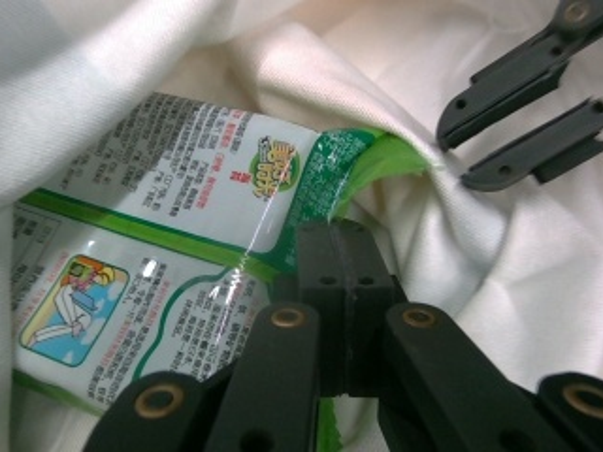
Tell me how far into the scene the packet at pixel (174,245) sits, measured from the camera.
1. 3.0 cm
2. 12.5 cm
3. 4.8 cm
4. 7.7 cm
2
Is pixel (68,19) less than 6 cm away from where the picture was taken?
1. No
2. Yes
1
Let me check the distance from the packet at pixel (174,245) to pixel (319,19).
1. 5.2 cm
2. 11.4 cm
2
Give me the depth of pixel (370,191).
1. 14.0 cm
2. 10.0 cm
1
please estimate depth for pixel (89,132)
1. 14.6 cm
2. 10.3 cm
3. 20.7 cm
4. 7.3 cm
2
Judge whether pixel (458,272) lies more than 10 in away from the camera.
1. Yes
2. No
2
